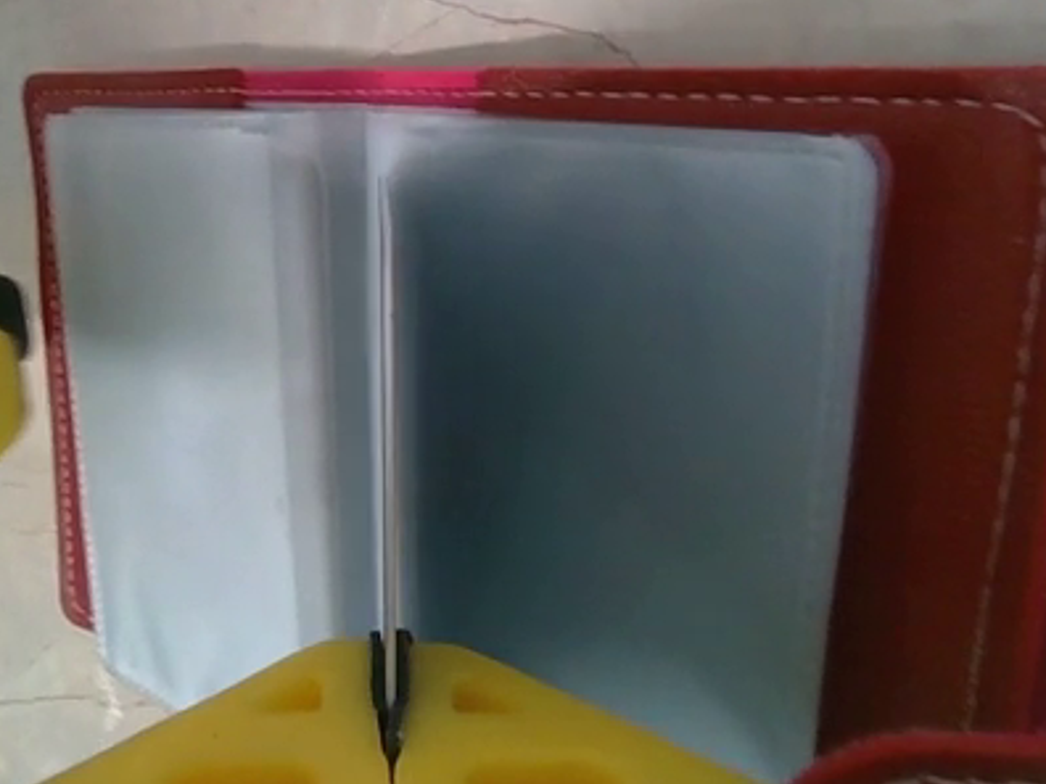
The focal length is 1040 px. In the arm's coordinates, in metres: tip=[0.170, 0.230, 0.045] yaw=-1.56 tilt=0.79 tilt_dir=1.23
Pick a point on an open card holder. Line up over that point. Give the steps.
Open card holder: at (983, 362)
Spot straight below the gripper: (582, 585)
Error right in the image: about 0.035 m
Error up in the image: about 0.031 m
Image right, in the arm's axes = (cos(yaw), sin(yaw)) = (cos(-1.56), sin(-1.56)) = (0.011, -1.000)
Image up, in the arm's axes = (-sin(yaw), cos(yaw)) = (1.000, 0.011)
Move = error right * image right + error up * image up = 0.035 * (0.011, -1.000) + 0.031 * (1.000, 0.011) = (0.031, -0.035) m
Target = tip + move = (0.170, 0.230) + (0.031, -0.035) = (0.201, 0.195) m
Length of the move = sqrt(0.031^2 + (-0.035)^2) = 0.047 m
Lined up already (within 0.02 m)? 0.047 >= 0.02, so no
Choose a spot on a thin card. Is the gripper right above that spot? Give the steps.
Thin card: at (389, 655)
Spot straight below the gripper: (582, 585)
Error right in the image: about 0.004 m
Error up in the image: about 0.009 m (as if seen from straight overhead; perspective puts the point's pixel below the landing spot)
Image right, in the arm's axes = (cos(yaw), sin(yaw)) = (cos(-1.56), sin(-1.56)) = (0.011, -1.000)
Image up, in the arm's axes = (-sin(yaw), cos(yaw)) = (1.000, 0.011)
Move = error right * image right + error up * image up = 0.004 * (0.011, -1.000) + 0.009 * (1.000, 0.011) = (0.009, -0.004) m
Target = tip + move = (0.170, 0.230) + (0.009, -0.004) = (0.179, 0.226) m
Length of the move = sqrt(0.009^2 + (-0.004)^2) = 0.010 m
Lined up (within 0.02 m)? 0.010 < 0.02, so yes
